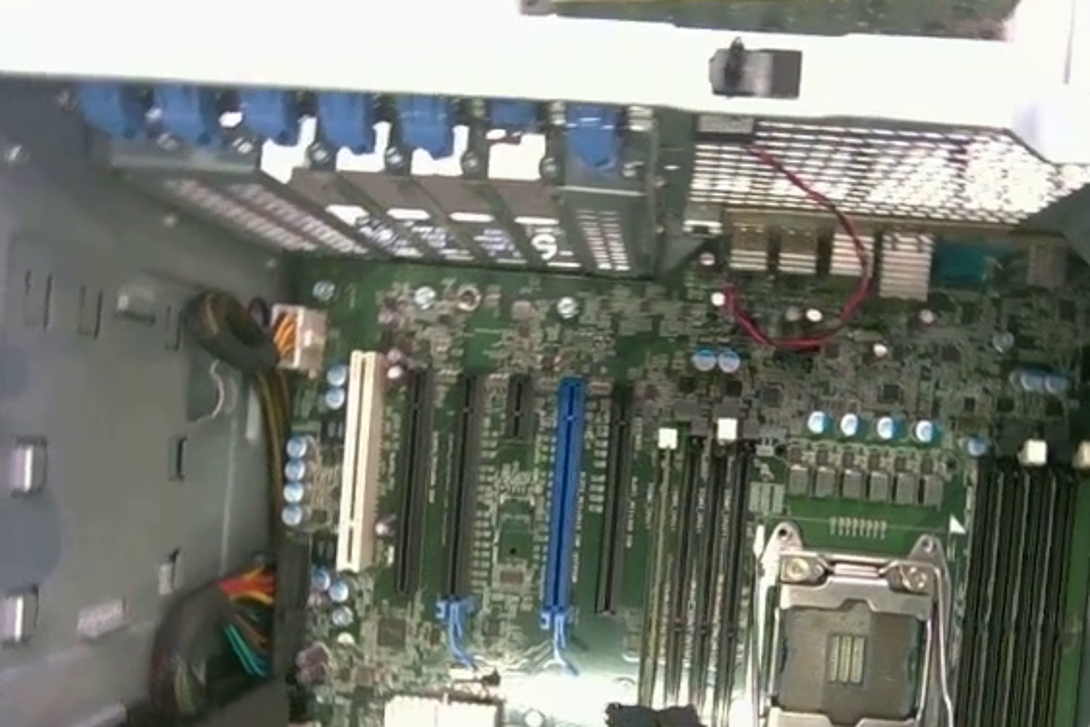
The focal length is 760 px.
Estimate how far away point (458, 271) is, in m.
0.31
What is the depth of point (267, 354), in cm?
26.6
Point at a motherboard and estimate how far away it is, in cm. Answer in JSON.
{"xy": [576, 497], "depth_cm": 30.5}
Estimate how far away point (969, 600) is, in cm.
29.5
